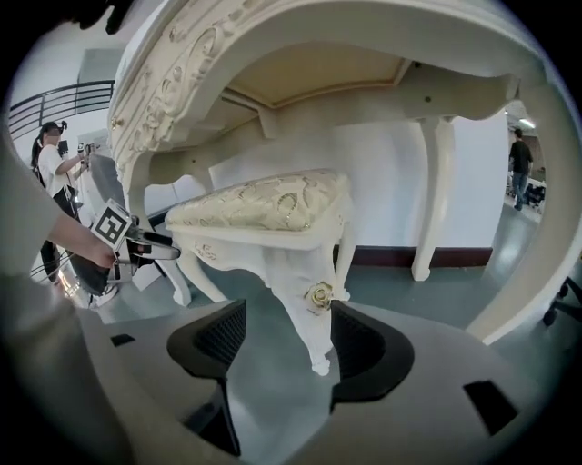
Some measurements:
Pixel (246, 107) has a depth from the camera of 26 centimeters.
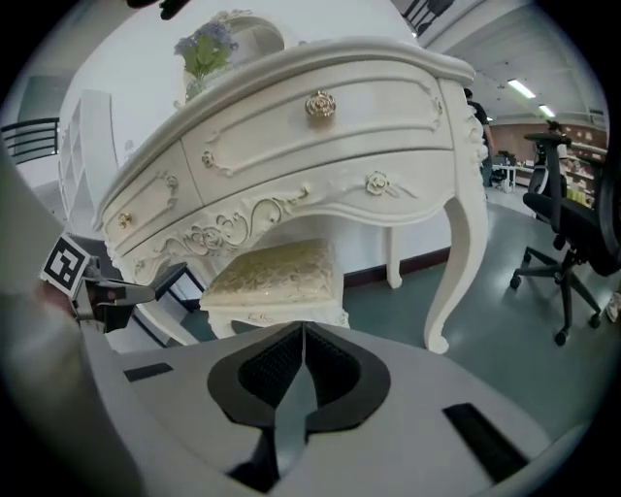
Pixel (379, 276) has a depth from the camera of 74 centimeters.
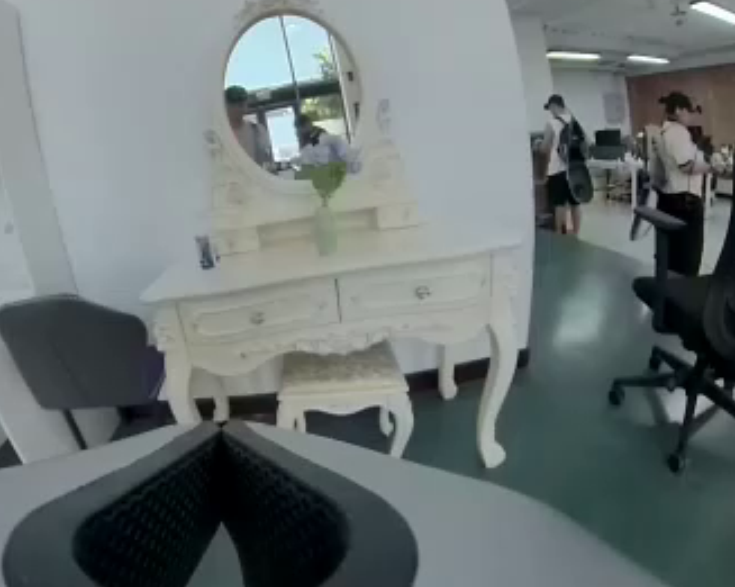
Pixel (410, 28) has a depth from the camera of 111 centimeters.
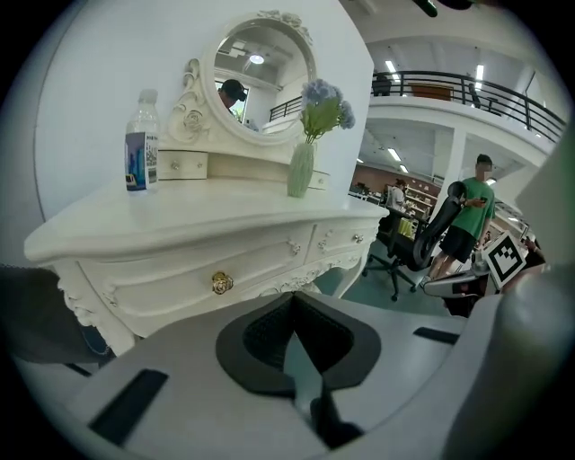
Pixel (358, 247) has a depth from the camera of 47 centimeters.
